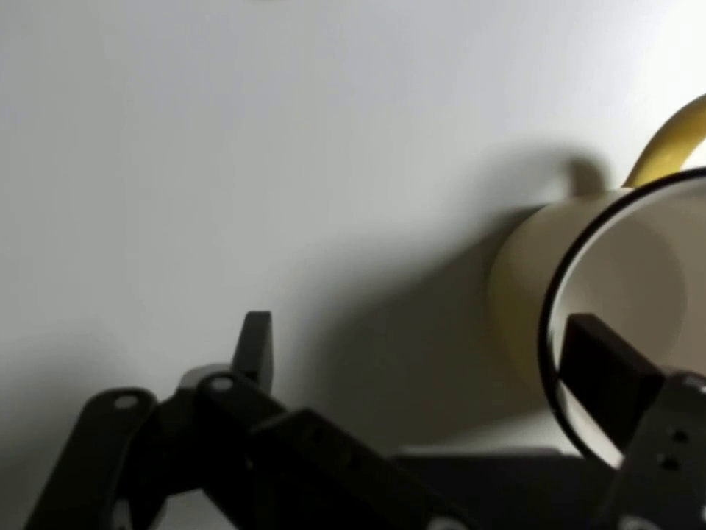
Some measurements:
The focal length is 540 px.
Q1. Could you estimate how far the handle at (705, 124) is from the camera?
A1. about 19.0 cm

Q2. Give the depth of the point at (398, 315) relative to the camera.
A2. about 24.1 cm

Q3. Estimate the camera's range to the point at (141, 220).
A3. about 23.5 cm

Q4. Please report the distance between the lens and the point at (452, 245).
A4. about 23.8 cm

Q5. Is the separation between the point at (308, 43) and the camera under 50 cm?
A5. yes

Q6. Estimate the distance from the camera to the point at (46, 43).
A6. about 22.7 cm

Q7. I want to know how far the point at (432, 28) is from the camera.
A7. about 22.9 cm

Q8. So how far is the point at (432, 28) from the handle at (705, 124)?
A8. about 10.7 cm

